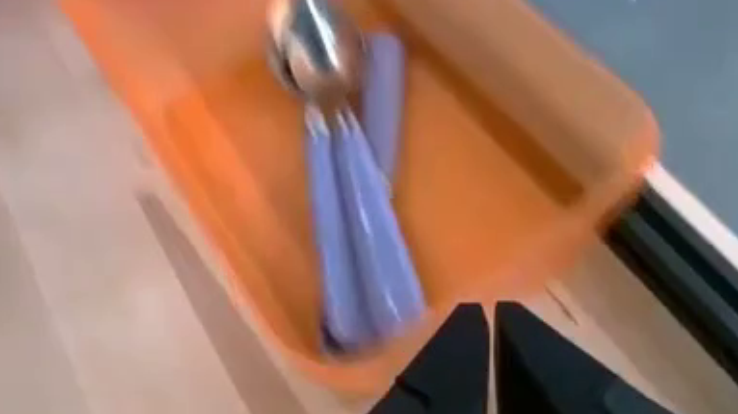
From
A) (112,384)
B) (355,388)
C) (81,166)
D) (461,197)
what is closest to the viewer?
(355,388)

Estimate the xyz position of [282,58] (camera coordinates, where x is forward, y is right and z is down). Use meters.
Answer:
(0.271, -0.036, -0.063)

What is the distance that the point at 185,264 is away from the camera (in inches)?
9.59

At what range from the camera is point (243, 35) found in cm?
29.5

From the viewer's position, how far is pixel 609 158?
20.2cm

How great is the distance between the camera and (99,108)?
0.949 ft

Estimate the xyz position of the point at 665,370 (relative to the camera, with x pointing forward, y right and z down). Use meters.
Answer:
(0.203, 0.102, 0.056)

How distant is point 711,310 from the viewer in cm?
19.7

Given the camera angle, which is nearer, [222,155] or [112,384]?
[112,384]

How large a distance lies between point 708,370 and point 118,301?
211 mm

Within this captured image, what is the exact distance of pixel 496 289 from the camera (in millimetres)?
209

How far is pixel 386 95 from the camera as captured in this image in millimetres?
269

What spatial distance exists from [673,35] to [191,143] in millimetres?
1259

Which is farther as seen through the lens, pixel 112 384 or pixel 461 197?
pixel 461 197

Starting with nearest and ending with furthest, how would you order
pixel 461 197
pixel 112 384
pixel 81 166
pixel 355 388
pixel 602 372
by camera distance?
pixel 602 372
pixel 355 388
pixel 112 384
pixel 461 197
pixel 81 166

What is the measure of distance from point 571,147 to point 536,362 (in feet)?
0.527

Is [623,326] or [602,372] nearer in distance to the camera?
[602,372]

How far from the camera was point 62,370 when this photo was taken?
22.5 centimetres

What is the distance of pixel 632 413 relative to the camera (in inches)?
2.50

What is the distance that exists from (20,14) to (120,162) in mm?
114

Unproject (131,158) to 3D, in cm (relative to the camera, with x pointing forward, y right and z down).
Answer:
(27.3, -9.8, -2.0)

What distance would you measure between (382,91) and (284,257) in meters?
0.084

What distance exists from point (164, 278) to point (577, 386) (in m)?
0.198
